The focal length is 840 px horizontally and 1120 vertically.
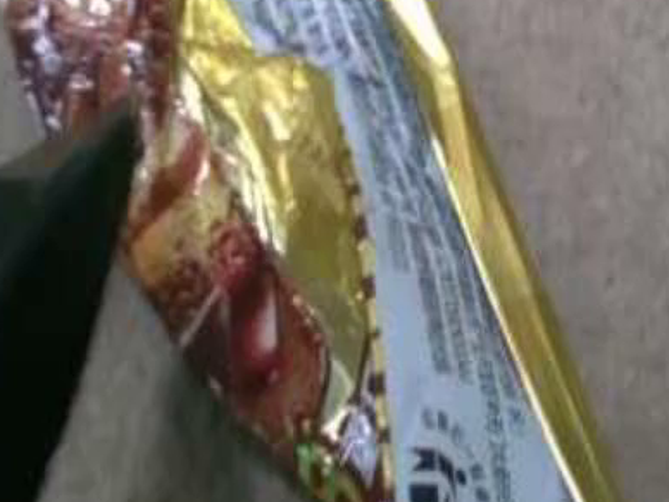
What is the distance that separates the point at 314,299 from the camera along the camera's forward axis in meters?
0.15

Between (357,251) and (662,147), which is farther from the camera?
(662,147)

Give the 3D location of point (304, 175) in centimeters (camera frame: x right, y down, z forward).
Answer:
(-0.5, -1.1, 15.7)

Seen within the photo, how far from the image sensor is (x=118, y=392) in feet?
0.59

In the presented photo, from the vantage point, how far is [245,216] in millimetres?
157

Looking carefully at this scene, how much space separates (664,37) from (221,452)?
134 mm

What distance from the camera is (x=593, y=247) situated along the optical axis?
190mm

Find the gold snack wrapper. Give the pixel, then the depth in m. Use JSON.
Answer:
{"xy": [273, 111], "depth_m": 0.160}

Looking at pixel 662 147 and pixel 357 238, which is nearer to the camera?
pixel 357 238

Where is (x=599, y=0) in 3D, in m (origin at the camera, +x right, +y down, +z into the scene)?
(0.070, -0.049, 0.215)

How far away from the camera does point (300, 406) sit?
0.15m

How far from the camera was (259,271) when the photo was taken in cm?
15.6

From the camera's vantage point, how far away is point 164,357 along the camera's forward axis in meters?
0.18

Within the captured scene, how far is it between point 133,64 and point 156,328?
0.04m

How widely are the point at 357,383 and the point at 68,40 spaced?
0.248 ft

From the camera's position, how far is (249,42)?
0.16m

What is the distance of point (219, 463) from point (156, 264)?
3.5cm
